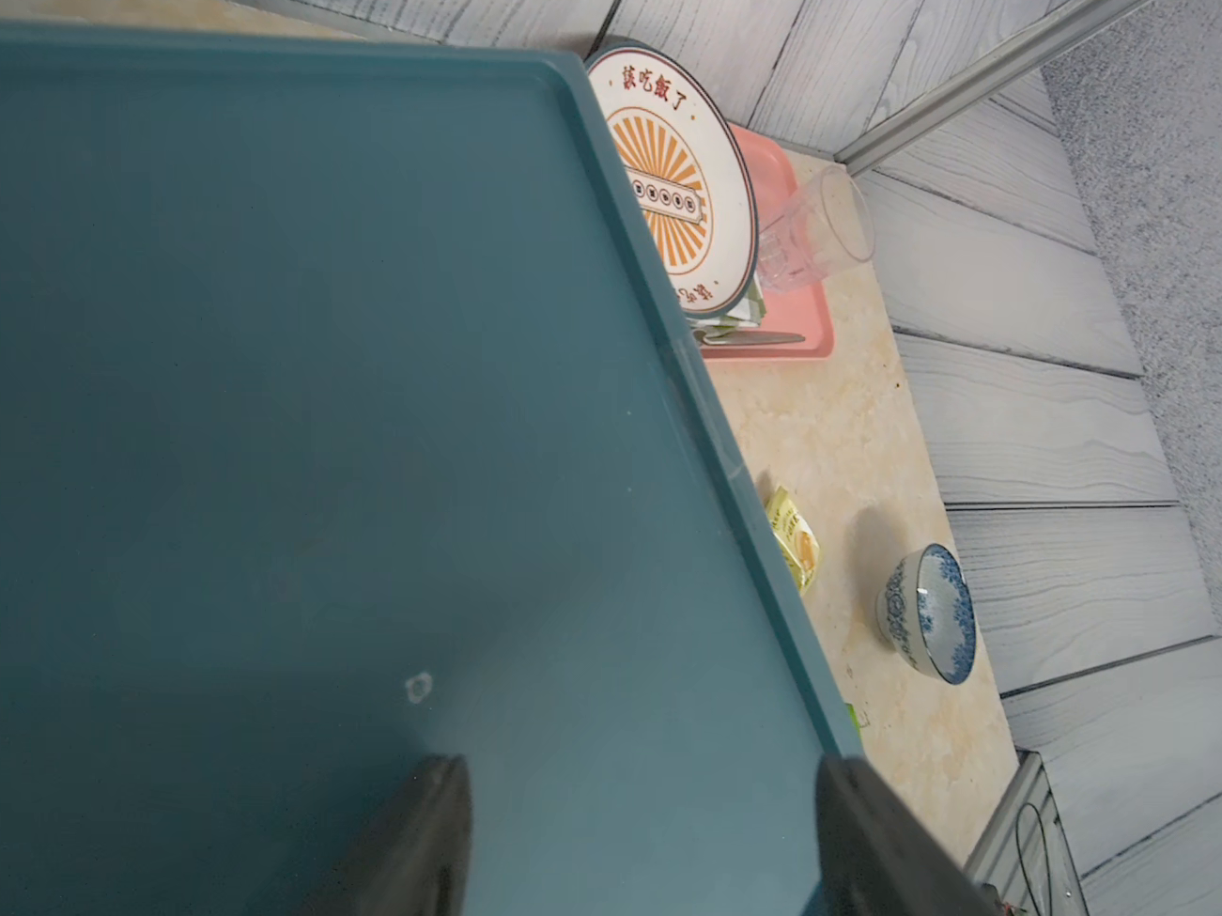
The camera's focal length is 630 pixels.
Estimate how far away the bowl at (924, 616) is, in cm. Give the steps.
Actual size ~ 11.6 cm
Opposite edges: (904, 557), (949, 683)
Size in the image = sqrt((949 - 904)**2 + (683 - 557)**2) = 134 px
Distance = focal length * actual size / size in the image = 630 * 11.6 / 134 = 54.5 cm
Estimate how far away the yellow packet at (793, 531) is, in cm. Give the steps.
Actual size ~ 7.5 cm
Opposite edges: (776, 490), (813, 578)
Size in the image = sqrt((813 - 776)**2 + (578 - 490)**2) = 95 px
Distance = focal length * actual size / size in the image = 630 * 7.5 / 95 = 49.7 cm
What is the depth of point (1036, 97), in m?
0.68
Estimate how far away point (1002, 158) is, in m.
0.70
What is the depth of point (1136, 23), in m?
0.63
